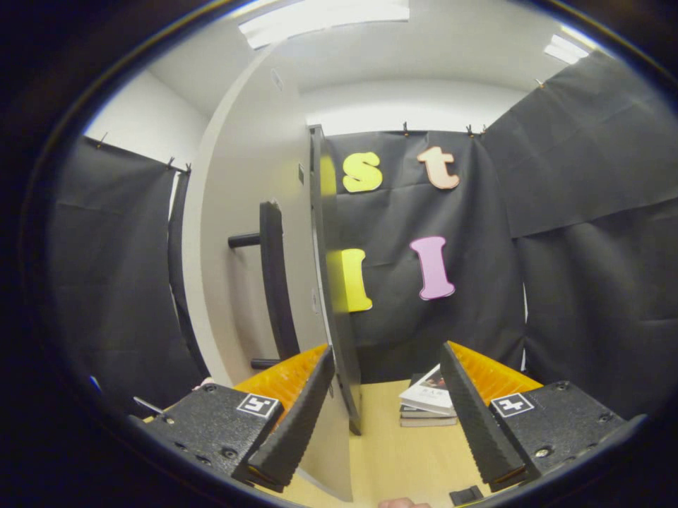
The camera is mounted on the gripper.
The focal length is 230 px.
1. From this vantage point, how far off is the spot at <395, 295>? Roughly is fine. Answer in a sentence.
Seen from the camera, the spot at <395, 295> lies at a depth of 91 centimetres.
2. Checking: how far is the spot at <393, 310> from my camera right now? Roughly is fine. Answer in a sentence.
Looking through the camera, the spot at <393, 310> is about 89 centimetres away.
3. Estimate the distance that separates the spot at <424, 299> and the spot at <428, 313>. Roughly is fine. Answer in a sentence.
Going straight from the spot at <424, 299> to the spot at <428, 313> covers 8 centimetres.
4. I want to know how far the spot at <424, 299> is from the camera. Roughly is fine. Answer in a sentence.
The image puts the spot at <424, 299> at a depth of 90 centimetres.
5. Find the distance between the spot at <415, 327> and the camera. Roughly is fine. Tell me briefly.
The depth of the spot at <415, 327> is 89 centimetres.
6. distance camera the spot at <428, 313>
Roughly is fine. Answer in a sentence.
Measured from the camera, the spot at <428, 313> is 90 centimetres away.
